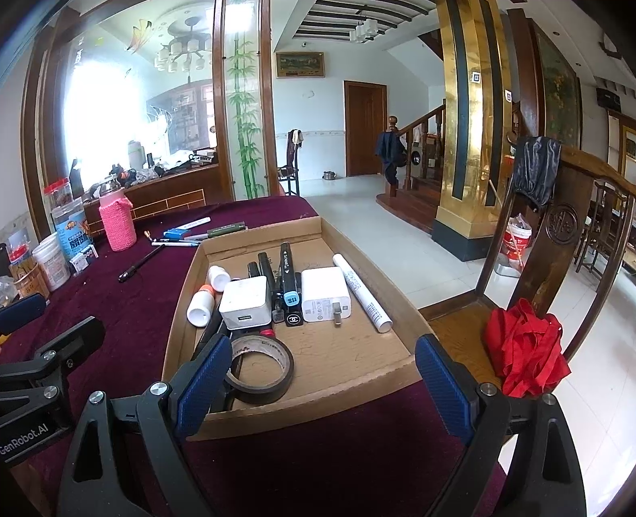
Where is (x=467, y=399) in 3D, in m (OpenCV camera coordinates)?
(0.047, 0.043, 0.058)

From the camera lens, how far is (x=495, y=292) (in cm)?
143.3

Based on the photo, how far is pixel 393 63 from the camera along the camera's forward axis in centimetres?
387.0

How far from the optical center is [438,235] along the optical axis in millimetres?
2096

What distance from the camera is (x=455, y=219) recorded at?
185.4 centimetres

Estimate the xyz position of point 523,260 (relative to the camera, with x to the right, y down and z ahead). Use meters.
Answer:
(1.820, -0.007, 1.640)

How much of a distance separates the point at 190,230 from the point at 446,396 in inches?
21.69

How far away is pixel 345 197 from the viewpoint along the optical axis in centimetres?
354.2

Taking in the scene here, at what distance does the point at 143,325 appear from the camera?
24.9cm

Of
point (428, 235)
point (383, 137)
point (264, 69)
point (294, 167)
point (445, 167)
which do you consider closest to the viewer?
point (264, 69)

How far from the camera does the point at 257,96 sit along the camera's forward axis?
3.732 feet

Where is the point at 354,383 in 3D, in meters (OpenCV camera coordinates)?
(0.021, 0.074, 0.133)

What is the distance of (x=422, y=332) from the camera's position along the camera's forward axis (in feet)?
0.578

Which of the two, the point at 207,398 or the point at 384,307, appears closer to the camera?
the point at 207,398

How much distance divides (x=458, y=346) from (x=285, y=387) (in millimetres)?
506

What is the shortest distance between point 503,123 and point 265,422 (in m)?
2.220

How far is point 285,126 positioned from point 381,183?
2.068m

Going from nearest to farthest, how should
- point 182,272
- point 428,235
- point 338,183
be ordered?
point 182,272, point 428,235, point 338,183

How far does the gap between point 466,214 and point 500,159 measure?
0.573 meters

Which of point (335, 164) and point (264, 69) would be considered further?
point (335, 164)

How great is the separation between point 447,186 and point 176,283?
2.145 meters

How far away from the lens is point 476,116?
1.312 m

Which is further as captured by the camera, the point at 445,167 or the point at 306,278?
the point at 445,167
